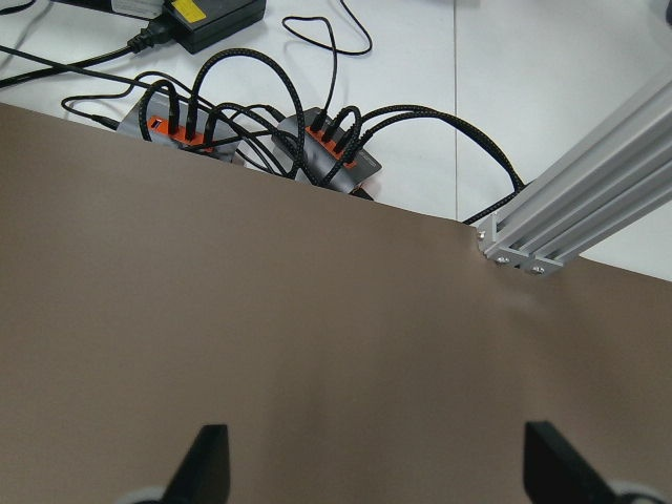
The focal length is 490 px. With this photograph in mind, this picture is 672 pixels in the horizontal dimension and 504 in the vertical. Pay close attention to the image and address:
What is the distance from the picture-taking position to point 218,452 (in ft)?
0.430

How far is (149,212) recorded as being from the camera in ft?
1.074

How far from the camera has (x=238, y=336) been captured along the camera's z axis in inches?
12.31

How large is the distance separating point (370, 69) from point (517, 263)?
0.300 m

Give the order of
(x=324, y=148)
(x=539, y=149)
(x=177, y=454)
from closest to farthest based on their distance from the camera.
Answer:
(x=177, y=454) < (x=324, y=148) < (x=539, y=149)

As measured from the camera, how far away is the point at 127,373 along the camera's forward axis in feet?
0.925

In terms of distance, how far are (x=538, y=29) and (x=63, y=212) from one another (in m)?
0.726

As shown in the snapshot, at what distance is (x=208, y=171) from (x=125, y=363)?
0.475 ft

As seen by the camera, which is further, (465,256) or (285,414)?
(465,256)

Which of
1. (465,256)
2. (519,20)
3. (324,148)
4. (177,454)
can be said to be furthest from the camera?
(519,20)

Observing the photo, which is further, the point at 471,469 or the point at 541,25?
the point at 541,25

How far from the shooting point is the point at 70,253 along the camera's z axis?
0.300 meters

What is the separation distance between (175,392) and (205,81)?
31.4cm

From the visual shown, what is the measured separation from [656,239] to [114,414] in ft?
1.983

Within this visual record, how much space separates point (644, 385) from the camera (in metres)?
0.401

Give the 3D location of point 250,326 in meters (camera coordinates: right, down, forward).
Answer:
(-0.056, 0.046, 0.318)

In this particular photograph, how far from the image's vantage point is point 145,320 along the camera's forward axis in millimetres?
298

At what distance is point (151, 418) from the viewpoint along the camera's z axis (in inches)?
10.84

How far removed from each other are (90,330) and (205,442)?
0.193 meters

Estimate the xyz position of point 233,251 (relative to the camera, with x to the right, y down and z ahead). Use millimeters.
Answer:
(-71, -2, 336)

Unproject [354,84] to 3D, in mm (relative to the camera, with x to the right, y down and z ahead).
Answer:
(20, -191, 547)

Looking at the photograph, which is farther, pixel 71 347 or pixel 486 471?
pixel 486 471

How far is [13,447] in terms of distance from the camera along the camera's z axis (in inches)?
9.76
